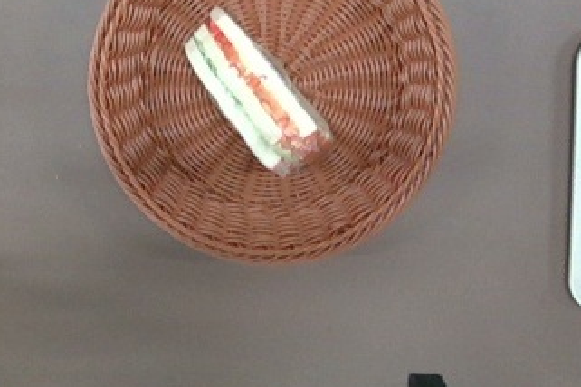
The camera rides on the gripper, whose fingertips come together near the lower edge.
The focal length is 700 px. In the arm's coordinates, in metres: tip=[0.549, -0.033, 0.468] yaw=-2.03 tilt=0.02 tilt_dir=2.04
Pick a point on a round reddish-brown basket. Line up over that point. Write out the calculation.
Round reddish-brown basket: at (147, 170)
Going straight down, the gripper lands at: (245, 143)
Offset right in the image ≈ -0.086 m
Offset up in the image ≈ -0.037 m
Image right, in the arm's axes = (cos(yaw), sin(yaw)) = (cos(-2.03), sin(-2.03)) = (-0.443, -0.896)
Image up, in the arm's axes = (-sin(yaw), cos(yaw)) = (0.896, -0.443)
Move = offset right × image right + offset up × image up = -0.086 × (-0.443, -0.896) + (-0.037) × (0.896, -0.443) = (0.005, 0.093) m
New position = tip + move = (0.549, -0.033) + (0.005, 0.093) = (0.554, 0.060) m
Length of the move = √(0.005² + 0.093²) = 0.093 m
Lined up already (within 0.02 m)? 0.093 ≥ 0.02, so no
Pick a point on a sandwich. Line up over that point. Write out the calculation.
Sandwich: at (254, 91)
Going straight down, the gripper lands at: (245, 143)
Offset right in the image ≈ 0.007 m
Offset up in the image ≈ 0.036 m
Image right, in the arm's axes = (cos(yaw), sin(yaw)) = (cos(-2.03), sin(-2.03)) = (-0.443, -0.896)
Image up, in the arm's axes = (-sin(yaw), cos(yaw)) = (0.896, -0.443)
Move = offset right × image right + offset up × image up = 0.007 × (-0.443, -0.896) + 0.036 × (0.896, -0.443) = (0.029, -0.022) m
New position = tip + move = (0.549, -0.033) + (0.029, -0.022) = (0.578, -0.055) m
Length of the move = √(0.029² + (-0.022)²) = 0.036 m
Lined up already (within 0.02 m)? 0.036 ≥ 0.02, so no
